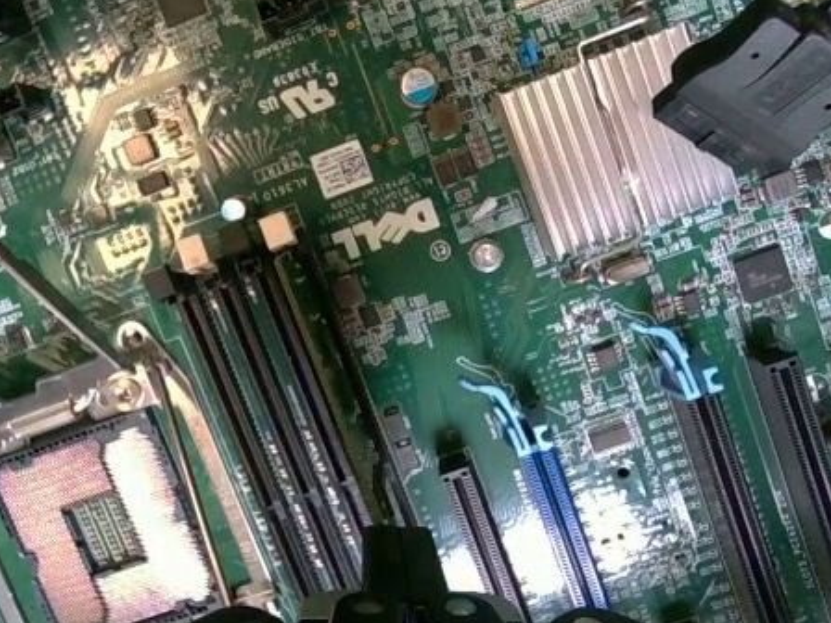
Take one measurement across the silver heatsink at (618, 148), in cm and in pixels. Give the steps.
Real span ~ 4.1 cm
Edges: (587, 59), (647, 227)
Span in pixels = sqrt((647 - 587)**2 + (227 - 59)**2) = 178 px
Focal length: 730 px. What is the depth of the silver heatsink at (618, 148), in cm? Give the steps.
Depth = focal length * real span / span in pixels = 730 * 4.1 / 178 = 16.8 cm
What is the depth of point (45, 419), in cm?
19.1
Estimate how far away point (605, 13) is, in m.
0.17
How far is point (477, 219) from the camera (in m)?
0.18
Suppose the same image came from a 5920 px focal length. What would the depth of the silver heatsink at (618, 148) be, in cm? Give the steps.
Depth = focal length * real span / span in pixels = 5920 * 4.1 / 178 = 136.4 cm
